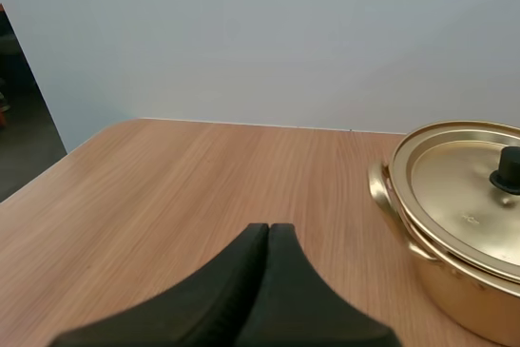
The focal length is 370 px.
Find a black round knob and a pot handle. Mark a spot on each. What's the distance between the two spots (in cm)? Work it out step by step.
Black round knob: pixel (516, 163), depth ≈ 24.1 cm
Pot handle: pixel (378, 178), depth ≈ 25.7 cm
Difference in the image plane ≈ 8.8 cm
Depth difference = 25.7 − 24.1 = 1.6 cm
Distance = √(difference in the image plane² + depth difference²) = √(8.8² + 1.6²) = 8.9 cm
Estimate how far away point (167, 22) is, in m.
0.443
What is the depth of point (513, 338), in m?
0.225
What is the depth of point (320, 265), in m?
0.291
